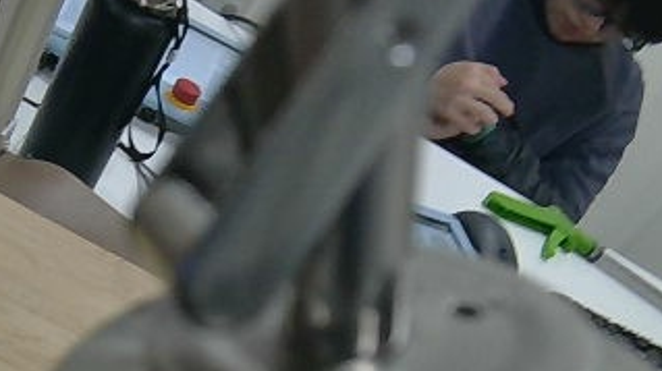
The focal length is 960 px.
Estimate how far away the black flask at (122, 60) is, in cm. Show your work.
True span ≈ 6.7 cm
Edge pixels: (74, 36), (153, 76)
Span in pixels = √((153 - 74)² + (76 - 36)²) = 89 px
Distance from the camera = focal length × true span / span in pixels = 960 × 6.7 / 89 = 72.3 cm
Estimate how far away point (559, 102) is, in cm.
144.7
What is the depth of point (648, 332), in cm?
120.0
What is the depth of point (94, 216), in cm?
63.0
